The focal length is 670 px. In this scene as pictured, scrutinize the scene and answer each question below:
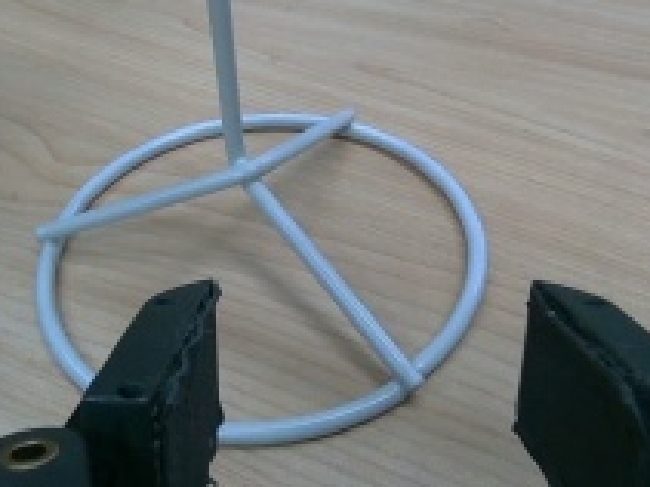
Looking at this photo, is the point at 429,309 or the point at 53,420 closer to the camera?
the point at 53,420

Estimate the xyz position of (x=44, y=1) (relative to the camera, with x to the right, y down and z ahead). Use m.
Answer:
(-0.139, -0.120, 0.338)

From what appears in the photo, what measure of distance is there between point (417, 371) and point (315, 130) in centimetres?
9.2

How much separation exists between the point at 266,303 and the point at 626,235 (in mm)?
114

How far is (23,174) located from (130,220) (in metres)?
0.051

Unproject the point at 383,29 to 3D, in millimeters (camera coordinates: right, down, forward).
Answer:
(26, -96, 308)

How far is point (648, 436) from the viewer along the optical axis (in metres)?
0.071

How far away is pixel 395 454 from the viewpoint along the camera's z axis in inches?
6.24

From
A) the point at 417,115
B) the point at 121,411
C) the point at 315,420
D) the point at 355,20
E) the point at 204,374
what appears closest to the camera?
the point at 121,411

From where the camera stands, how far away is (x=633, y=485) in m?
0.073

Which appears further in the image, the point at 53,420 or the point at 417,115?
the point at 417,115

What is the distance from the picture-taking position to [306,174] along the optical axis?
0.770ft

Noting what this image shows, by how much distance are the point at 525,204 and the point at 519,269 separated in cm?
3.0

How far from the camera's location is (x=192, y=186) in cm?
19.3

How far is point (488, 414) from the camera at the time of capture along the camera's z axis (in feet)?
0.544

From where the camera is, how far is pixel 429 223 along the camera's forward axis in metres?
0.216

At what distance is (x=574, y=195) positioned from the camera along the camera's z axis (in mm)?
225

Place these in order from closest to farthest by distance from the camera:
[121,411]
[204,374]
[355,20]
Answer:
[121,411] → [204,374] → [355,20]

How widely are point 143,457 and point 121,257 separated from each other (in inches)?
5.79

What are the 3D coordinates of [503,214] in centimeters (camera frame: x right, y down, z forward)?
(5.8, -0.9, 21.9)

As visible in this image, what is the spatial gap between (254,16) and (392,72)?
8.0cm

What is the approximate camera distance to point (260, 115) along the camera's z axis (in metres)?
0.253
